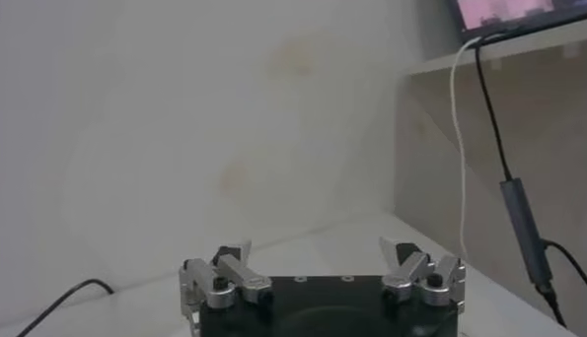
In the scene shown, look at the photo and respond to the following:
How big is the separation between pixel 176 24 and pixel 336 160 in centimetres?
36.1

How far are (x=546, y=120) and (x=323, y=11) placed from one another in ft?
1.68

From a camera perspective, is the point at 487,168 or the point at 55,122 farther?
the point at 487,168

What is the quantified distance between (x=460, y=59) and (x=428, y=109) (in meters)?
0.20

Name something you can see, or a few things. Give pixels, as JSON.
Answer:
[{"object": "dangling cable", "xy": [521, 231]}]

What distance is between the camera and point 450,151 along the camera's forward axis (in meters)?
0.65

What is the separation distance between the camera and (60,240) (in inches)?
21.81

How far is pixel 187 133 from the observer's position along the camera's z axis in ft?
1.85

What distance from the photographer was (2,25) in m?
0.50

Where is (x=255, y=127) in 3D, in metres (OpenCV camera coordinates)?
(-0.068, -0.073, 0.581)

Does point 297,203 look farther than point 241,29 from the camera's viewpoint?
Yes

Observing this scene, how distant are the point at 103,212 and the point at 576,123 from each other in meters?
0.94

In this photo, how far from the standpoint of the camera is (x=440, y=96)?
62.6 centimetres

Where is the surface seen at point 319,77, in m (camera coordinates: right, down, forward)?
(0.046, -0.164, 0.587)

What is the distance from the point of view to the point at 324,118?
1.965ft

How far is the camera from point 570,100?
0.65 meters

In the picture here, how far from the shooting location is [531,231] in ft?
1.19
